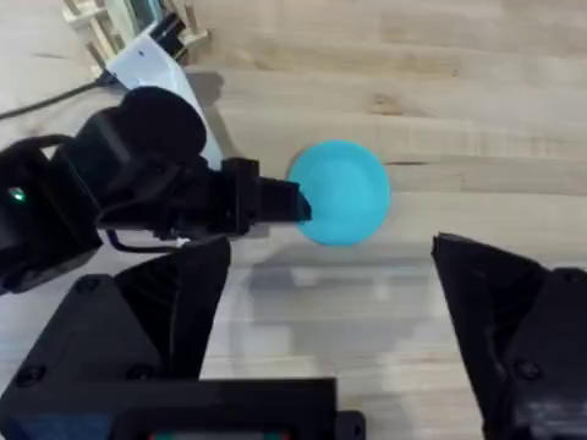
Ranking the plate @ (345, 193) and the point at (99, 131) by distance from the camera, which comes out farther?
A. the point at (99, 131) B. the plate @ (345, 193)
Answer: B
how far apart the plate @ (345, 193) and the point at (475, 66)
A. 0.235 metres B. 0.448 metres
Answer: A
Of the two, the point at (98, 223) and the point at (531, 38), which is closest to the camera?
A. the point at (531, 38) B. the point at (98, 223)
Answer: B
